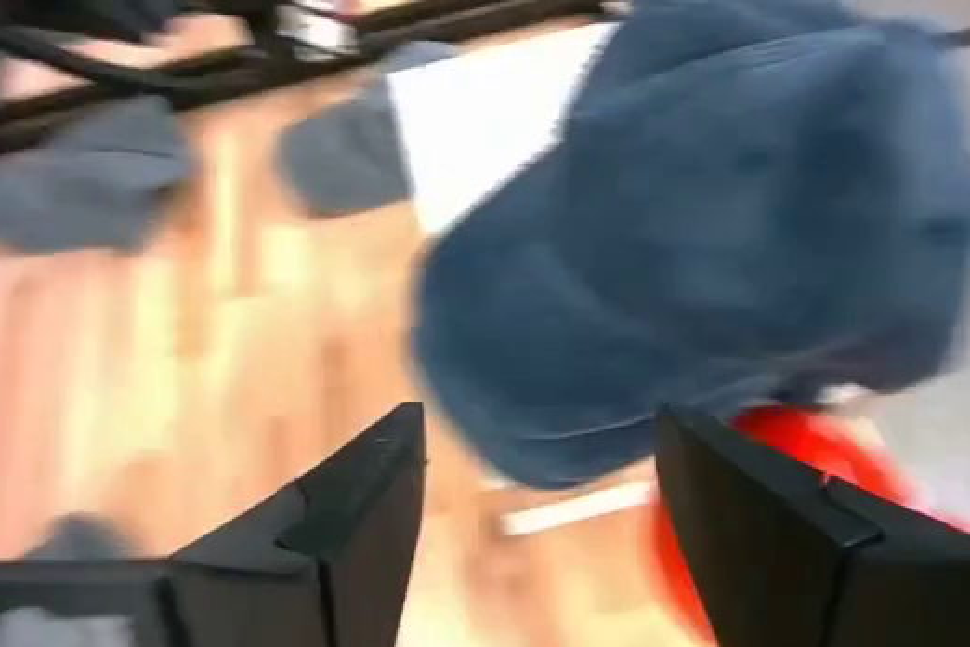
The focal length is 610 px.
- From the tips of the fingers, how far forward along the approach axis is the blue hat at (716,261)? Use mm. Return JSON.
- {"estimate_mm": 101}
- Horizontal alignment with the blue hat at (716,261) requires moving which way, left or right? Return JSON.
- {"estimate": "right"}
